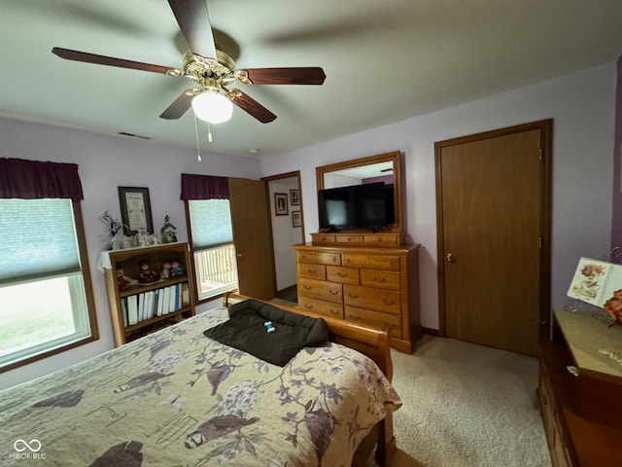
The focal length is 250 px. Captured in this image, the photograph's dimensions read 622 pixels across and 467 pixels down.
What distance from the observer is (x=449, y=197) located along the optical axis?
243 centimetres

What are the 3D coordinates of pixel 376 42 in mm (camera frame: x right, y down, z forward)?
(369, -1074, 1380)

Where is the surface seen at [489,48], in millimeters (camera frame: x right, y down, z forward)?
(1079, -1120, 1484)

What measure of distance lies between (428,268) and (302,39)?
2327mm

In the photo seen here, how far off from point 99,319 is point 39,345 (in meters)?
0.45

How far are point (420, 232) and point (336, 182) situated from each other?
1.16 metres

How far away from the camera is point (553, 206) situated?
78.9 inches

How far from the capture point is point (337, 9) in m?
1.14

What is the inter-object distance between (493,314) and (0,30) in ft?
12.4

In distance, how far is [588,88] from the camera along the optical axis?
5.95 ft

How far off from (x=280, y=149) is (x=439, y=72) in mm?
2240

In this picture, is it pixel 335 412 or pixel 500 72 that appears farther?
pixel 500 72

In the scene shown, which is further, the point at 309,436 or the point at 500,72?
the point at 500,72

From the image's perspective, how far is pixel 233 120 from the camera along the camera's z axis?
2.37 metres

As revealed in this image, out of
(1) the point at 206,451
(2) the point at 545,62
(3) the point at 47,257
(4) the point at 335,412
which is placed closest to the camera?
(1) the point at 206,451

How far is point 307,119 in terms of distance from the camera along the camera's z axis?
2422 millimetres

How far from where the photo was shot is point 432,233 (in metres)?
2.57

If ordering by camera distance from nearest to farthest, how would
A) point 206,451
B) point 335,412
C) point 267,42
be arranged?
point 206,451
point 335,412
point 267,42

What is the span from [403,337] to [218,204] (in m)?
2.89

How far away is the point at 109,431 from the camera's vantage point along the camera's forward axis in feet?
2.97

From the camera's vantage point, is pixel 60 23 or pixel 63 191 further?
pixel 63 191

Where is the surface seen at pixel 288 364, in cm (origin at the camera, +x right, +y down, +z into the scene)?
(-11, 64, 121)

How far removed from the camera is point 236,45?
1348 mm
